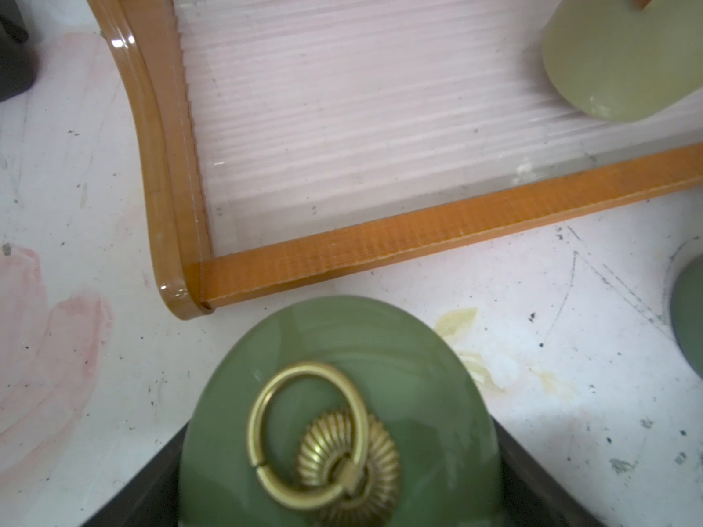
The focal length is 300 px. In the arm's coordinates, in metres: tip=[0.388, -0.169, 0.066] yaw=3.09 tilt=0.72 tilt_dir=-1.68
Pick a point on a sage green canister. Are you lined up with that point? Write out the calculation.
Sage green canister: at (407, 399)
Where the gripper would land if lowered vertically: (338, 423)
Error right in the picture ≈ 0.013 m
Error up in the picture ≈ 0.013 m
Picture right, in the arm's axes = (cos(yaw), sin(yaw)) = (cos(3.09), sin(3.09)) = (-0.999, 0.052)
Picture up, in the arm's axes = (-sin(yaw), cos(yaw)) = (-0.052, -0.999)
Move = error right × picture right + error up × picture up = 0.013 × (-0.999, 0.052) + 0.013 × (-0.052, -0.999) = (-0.014, -0.012) m
Goal = tip + move = (0.388, -0.169) + (-0.014, -0.012) = (0.374, -0.181) m
Length of the move = √((-0.014)² + (-0.012)²) = 0.018 m
Lined up (within 0.02 m)? 0.018 < 0.02, so yes
